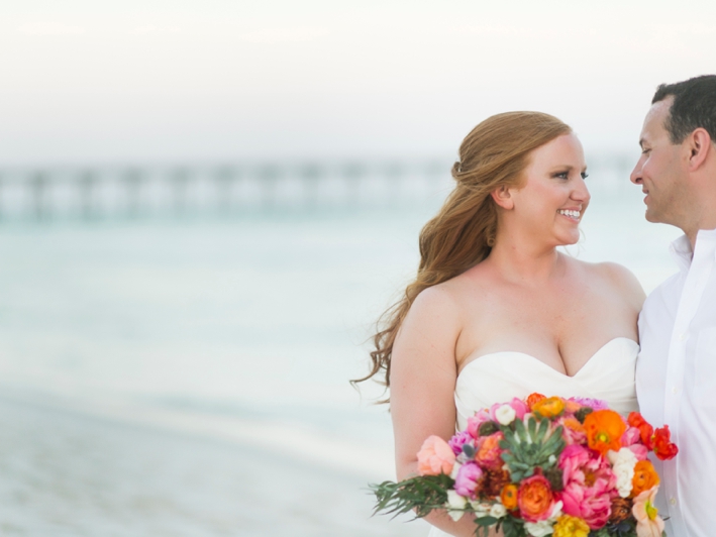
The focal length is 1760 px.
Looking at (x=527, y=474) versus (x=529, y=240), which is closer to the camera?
(x=527, y=474)

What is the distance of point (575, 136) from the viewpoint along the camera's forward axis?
8.17 meters

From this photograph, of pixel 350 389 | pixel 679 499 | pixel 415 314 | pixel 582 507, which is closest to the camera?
pixel 582 507

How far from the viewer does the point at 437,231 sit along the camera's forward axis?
28.7 ft

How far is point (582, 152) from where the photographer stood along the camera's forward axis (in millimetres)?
8197

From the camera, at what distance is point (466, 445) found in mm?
5884

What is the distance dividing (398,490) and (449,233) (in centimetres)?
270

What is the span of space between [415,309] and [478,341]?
32 centimetres

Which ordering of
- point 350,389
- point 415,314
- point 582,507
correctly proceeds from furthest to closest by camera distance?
point 350,389, point 415,314, point 582,507

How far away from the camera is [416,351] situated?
7.60 meters

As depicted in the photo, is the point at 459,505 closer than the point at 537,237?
Yes

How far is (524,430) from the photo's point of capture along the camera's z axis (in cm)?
575

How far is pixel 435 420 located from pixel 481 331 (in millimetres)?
508

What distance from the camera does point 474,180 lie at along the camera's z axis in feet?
27.6

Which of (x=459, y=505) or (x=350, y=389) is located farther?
(x=350, y=389)

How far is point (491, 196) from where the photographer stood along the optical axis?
8.51 metres

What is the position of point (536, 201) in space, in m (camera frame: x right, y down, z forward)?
(0.82, -0.31, 8.05)

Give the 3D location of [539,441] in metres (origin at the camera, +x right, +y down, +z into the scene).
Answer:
(0.59, 0.56, 5.70)

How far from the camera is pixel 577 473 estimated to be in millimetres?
5587

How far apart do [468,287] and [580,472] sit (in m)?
2.66

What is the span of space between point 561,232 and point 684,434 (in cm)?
170

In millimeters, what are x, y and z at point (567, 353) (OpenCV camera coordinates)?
(933, 381, 7846)

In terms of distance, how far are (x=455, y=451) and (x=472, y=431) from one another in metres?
0.14
